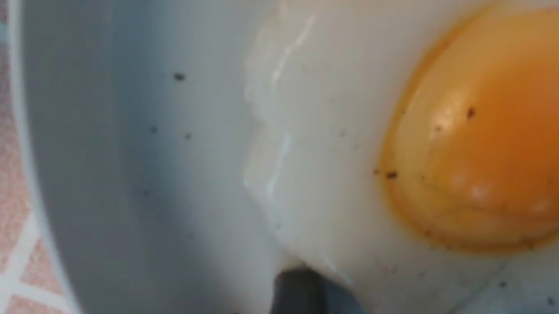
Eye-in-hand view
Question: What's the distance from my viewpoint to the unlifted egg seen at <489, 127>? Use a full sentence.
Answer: The camera depth at the unlifted egg seen at <489, 127> is 0.110m.

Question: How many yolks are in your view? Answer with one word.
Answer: One

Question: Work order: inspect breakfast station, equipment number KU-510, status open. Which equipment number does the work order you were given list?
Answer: The work order lists equipment number KU-510.

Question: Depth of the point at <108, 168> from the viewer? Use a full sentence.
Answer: Seen from the camera, the point at <108, 168> lies at a depth of 0.109m.

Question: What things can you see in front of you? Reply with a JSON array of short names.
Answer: ["fried egg", "white plate", "tiled surface", "dark gripper tip", "dark specks"]

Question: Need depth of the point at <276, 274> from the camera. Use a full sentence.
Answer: The point at <276, 274> sits 0.121m from the camera.

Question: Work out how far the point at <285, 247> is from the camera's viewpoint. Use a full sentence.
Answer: Seen from the camera, the point at <285, 247> lies at a depth of 0.119m.

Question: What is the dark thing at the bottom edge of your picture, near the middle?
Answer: Probably your gripper's dark tip

